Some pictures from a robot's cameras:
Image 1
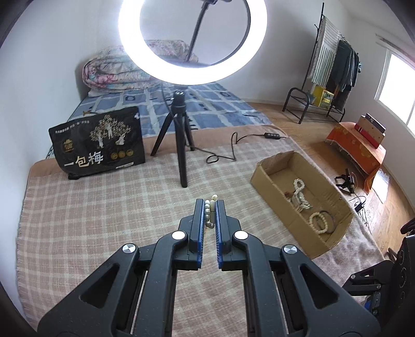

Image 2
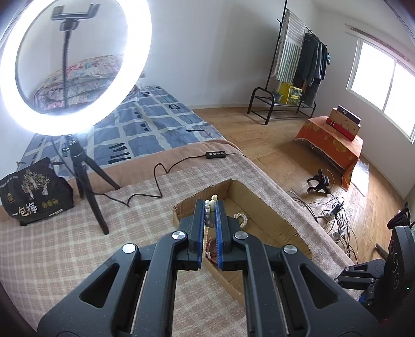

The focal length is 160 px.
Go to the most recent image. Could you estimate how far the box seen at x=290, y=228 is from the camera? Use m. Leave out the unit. 0.285
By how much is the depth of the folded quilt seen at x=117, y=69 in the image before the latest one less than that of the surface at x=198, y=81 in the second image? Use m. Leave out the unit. 0.830
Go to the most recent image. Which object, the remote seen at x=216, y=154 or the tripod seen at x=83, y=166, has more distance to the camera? remote
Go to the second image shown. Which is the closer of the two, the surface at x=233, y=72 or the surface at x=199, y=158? surface at x=199, y=158
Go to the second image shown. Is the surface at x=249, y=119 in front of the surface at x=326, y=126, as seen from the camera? No
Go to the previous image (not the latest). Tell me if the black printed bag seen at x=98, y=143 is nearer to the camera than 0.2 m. No
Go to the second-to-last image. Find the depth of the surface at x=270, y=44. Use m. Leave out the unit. 1.363
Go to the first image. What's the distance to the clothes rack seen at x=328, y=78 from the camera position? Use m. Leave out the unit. 1.585
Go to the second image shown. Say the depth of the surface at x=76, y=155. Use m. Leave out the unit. 0.215
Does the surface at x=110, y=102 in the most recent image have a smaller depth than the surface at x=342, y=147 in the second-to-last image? Yes
